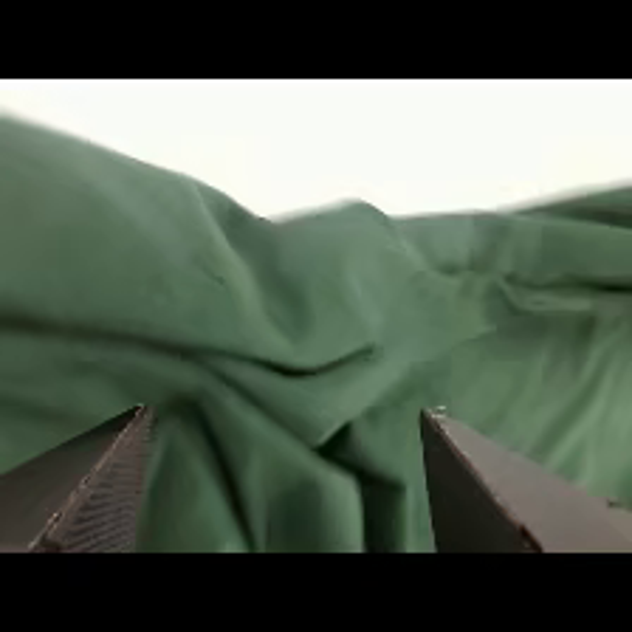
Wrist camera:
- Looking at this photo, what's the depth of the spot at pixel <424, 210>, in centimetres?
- 32.0 centimetres
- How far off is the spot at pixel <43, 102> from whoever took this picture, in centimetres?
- 21.5 centimetres
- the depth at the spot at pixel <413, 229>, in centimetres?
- 31.9 centimetres
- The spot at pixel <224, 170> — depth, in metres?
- 0.256 metres
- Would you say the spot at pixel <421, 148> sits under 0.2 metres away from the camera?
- no
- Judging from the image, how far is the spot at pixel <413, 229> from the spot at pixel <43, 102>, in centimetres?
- 17.3 centimetres
